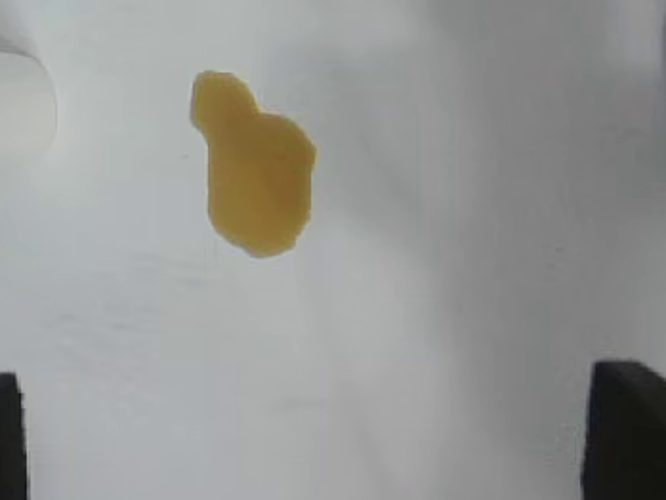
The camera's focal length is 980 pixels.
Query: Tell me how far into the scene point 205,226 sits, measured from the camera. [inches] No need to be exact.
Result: It's roughly 15 inches from the lens.
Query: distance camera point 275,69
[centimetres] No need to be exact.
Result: Approximately 36 centimetres.
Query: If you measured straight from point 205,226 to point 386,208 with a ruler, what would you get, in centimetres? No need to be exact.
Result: They're about 9 centimetres apart.
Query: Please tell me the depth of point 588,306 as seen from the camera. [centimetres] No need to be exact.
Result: Maybe 30 centimetres.
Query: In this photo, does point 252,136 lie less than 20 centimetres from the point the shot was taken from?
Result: no
